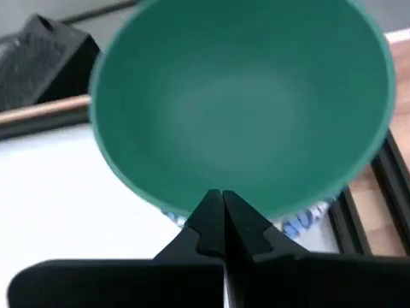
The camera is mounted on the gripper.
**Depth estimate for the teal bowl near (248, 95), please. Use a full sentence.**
From where the picture was taken, the teal bowl near (248, 95) is about 204 mm away.

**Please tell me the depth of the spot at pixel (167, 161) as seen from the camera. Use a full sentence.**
The estimated depth of the spot at pixel (167, 161) from the camera is 187 mm.

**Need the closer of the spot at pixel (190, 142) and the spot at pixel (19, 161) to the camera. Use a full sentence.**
For the spot at pixel (190, 142) versus the spot at pixel (19, 161), closer to the camera is the spot at pixel (190, 142).

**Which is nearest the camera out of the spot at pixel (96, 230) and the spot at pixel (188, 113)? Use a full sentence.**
Depth-wise, of the spot at pixel (96, 230) and the spot at pixel (188, 113), the nearer is the spot at pixel (188, 113).

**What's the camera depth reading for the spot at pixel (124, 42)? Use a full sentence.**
The distance between the lens and the spot at pixel (124, 42) is 170 mm.

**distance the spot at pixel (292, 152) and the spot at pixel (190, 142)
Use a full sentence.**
A string stretched from the spot at pixel (292, 152) to the spot at pixel (190, 142) would measure 69 mm.

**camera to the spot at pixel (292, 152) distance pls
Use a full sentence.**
The camera is separated from the spot at pixel (292, 152) by 186 mm.

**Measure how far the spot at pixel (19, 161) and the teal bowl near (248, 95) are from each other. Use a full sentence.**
The spot at pixel (19, 161) and the teal bowl near (248, 95) are 284 mm apart.

